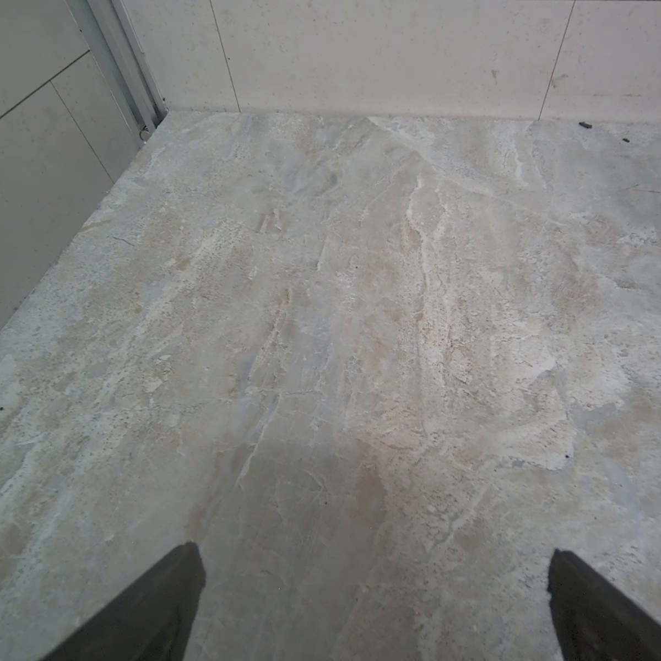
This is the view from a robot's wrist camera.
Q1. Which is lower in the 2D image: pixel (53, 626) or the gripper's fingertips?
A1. pixel (53, 626)

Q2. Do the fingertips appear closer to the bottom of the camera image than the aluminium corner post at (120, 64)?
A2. yes

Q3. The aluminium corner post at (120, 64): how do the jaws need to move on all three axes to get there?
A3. left 0.229 m, up 0.148 m, forward 0.346 m

